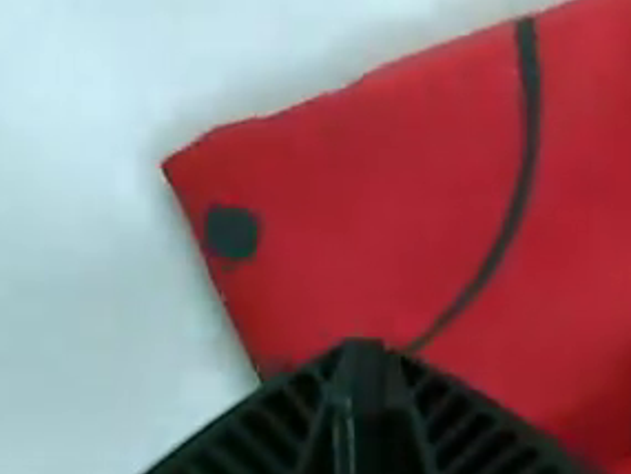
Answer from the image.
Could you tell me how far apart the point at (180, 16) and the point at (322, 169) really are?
about 3.5 centimetres
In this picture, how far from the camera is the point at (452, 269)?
about 16.9 centimetres
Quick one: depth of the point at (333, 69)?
about 17.2 centimetres
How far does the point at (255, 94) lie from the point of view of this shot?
about 17.4 centimetres
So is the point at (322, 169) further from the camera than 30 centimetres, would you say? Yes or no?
no
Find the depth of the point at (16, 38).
about 17.9 centimetres
